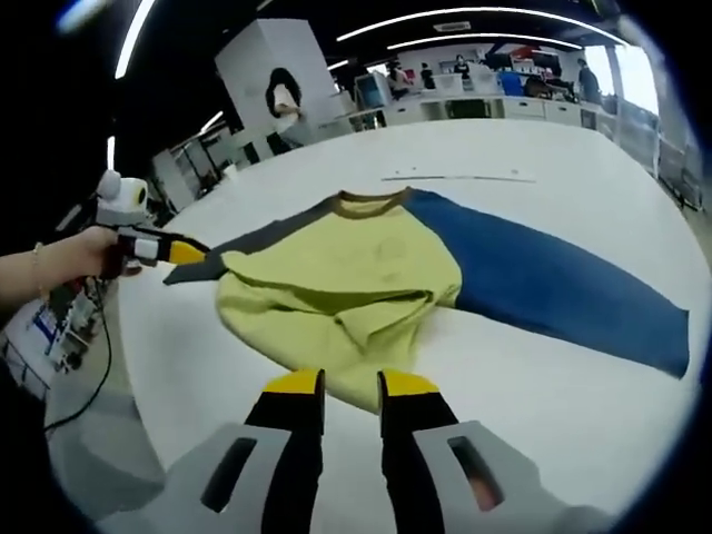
Operator: Camera distance of pixel (x=261, y=199)?
Robot: 61.7cm from the camera.
Operator: Would pixel (x=453, y=198) be more than 60cm from the camera in this shot?
Robot: Nope
Operator: Am I right that pixel (x=443, y=149) is closer to the camera than pixel (x=510, y=287), or not?
Robot: Nope
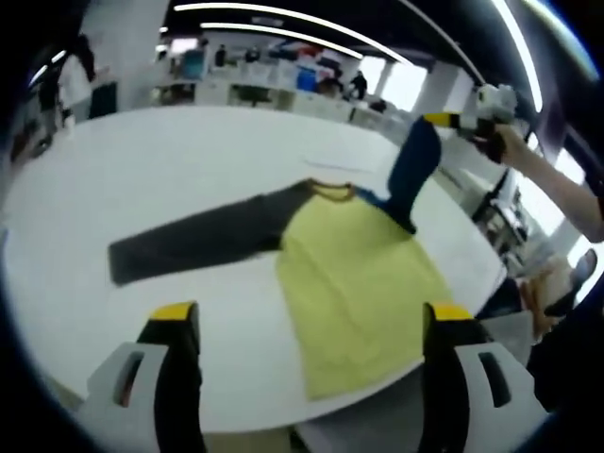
Operator: Camera distance of pixel (x=306, y=314)?
Robot: 25.8cm from the camera.
Operator: Would pixel (x=394, y=119) be more than 100cm from the camera in this shot?
Robot: Yep
Operator: Am I right that pixel (x=205, y=257) is closer to the camera than pixel (x=188, y=338), or not?
Robot: Nope
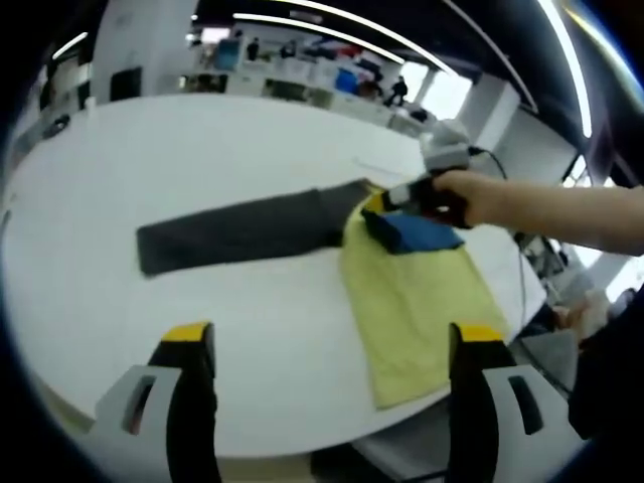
Operator: Camera distance of pixel (x=259, y=213)?
Robot: 31.7cm from the camera.
Operator: Would pixel (x=289, y=250) be more than 10cm from the camera in this shot?
Robot: Yep
Operator: Am I right that pixel (x=491, y=313) is closer to the camera than pixel (x=334, y=106), or not?
Robot: Yep
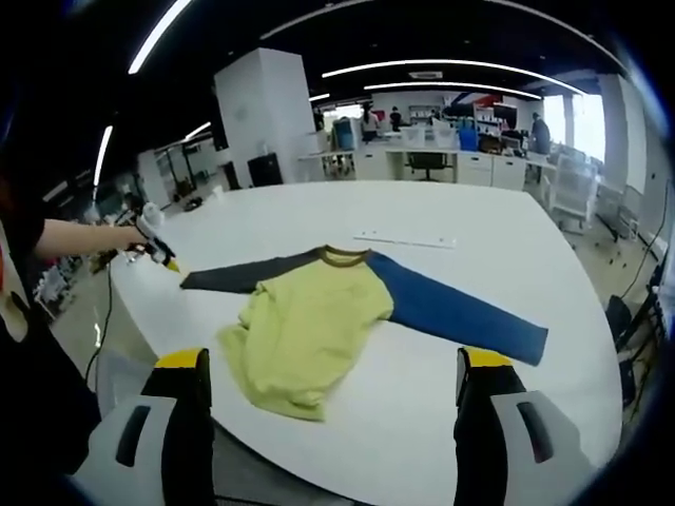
Operator: Camera distance of pixel (x=291, y=345)?
Robot: 36.4cm from the camera.
Operator: Would pixel (x=158, y=194) be more than 300cm from the camera in this shot?
Robot: Yep
Operator: Am I right that pixel (x=231, y=166) is closer to the camera than pixel (x=294, y=111), or not?
Robot: Nope
